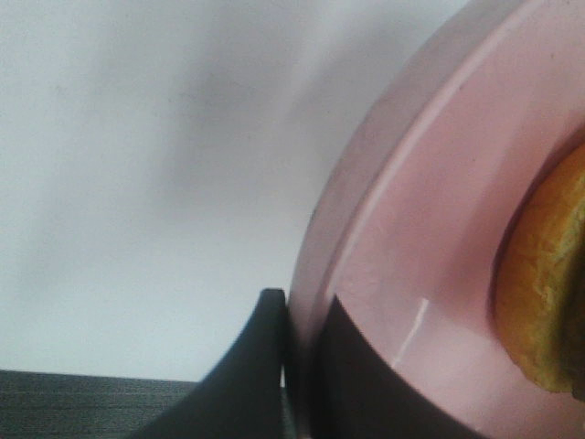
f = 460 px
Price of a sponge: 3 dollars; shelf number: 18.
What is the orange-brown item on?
The orange-brown item is on the pink dish.
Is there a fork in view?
No, there isn't.
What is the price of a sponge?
3 dollars
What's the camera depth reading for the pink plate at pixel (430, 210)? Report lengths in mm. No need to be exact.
Estimated at 116 mm.
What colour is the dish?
The dish is pink.
